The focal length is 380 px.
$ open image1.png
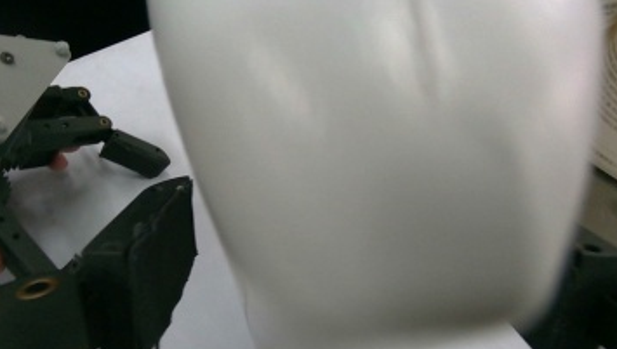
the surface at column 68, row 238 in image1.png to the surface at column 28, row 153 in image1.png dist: 6.3 cm.
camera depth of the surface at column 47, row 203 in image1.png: 24.7 cm.
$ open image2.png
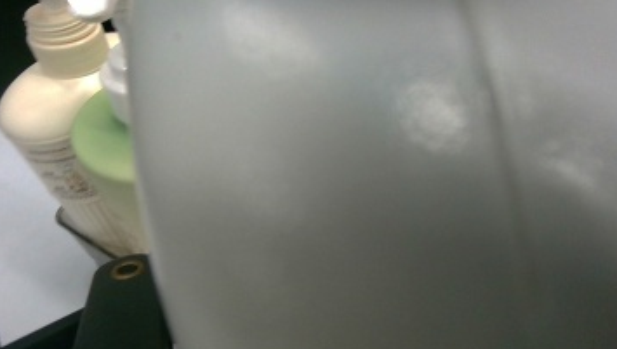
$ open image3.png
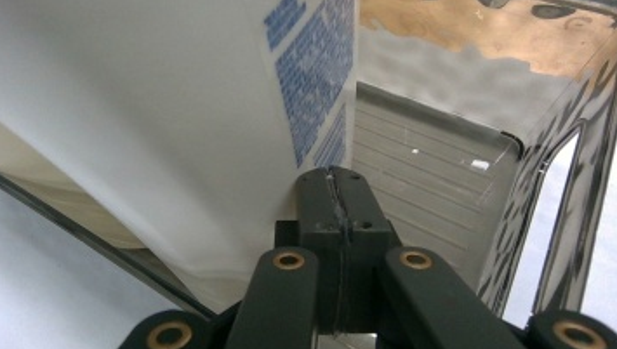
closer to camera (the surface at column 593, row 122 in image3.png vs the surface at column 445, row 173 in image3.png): The surface at column 593, row 122 in image3.png.
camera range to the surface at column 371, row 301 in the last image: 8.2 cm.
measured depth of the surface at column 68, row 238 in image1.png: 23.2 cm.
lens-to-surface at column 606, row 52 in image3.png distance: 13.7 cm.
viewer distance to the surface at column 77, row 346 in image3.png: 15.6 cm.
